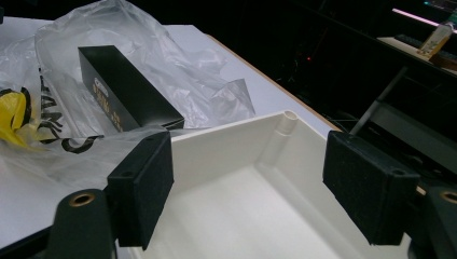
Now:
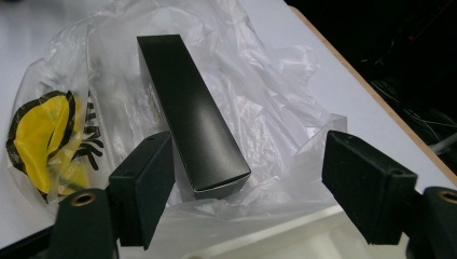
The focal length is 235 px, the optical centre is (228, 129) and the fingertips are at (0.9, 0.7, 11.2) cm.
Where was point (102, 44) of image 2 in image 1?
[49, 53]
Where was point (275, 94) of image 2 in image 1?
[197, 80]
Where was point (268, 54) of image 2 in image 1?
[188, 56]
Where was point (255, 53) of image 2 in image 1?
[178, 58]
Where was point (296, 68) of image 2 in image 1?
[211, 64]
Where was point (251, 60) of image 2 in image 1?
[176, 62]
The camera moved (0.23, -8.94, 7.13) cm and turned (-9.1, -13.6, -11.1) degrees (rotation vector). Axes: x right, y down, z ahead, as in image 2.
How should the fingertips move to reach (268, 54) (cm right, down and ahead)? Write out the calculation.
Match in image 1: (188, 56)
Lens distortion: small
With the camera's turn undone = (188, 56) rotated by (9.1, 13.6, 11.1) degrees = (263, 12)
Shift in y = 12 − 54 = -42 px
Pixels from centre = 12 − 129 = -117 px
Depth = (focal length × move down − pixels from centre × move ahead) / shift = (235 × (-8.94) − (-117) × 7.13) / (-42) = (-2100.9 − (-834.21)) / (-42) = -1266.69 / (-42) = 30.2 cm
Right of the camera ≈ 5.3 cm
Down from the camera ≈ -9.6 cm
From the fingertips = (right, down, depth) − fingertips = (5.3, -9.6, 30.2) − (0.9, 0.7, 11.2) = (4.4, -10.3, 19.0) cm
Is that point where the fingertips would close? no
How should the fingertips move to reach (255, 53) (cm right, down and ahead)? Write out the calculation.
Match in image 1: (178, 58)
Lens distortion: small
With the camera's turn undone = (178, 58) rotated by (9.1, 13.6, 11.1) degrees = (252, 13)
Shift in y = 13 − 53 = -40 px
Pixels from centre = 13 − 129 = -116 px
Depth = (focal length × move down − pixels from centre × move ahead) / shift = (235 × (-8.94) − (-116) × 7.13) / (-40) = (-2100.9 − (-827.08)) / (-40) = -1273.82 / (-40) = 31.8 cm
Right of the camera = (x − centre x) × depth / focal length = (255 − 228) × 31.8 / 235 = 3.7 cm
Down from the camera = (y − centre y) × depth / focal length = (53 − 129) × 31.8 / 235 = -10.3 cm
From the fingertips = (right, down, depth) − fingertips = (3.7, -10.3, 31.8) − (0.9, 0.7, 11.2) = (2.8, -11.0, 20.6) cm
Is that point where the fingertips would close? no
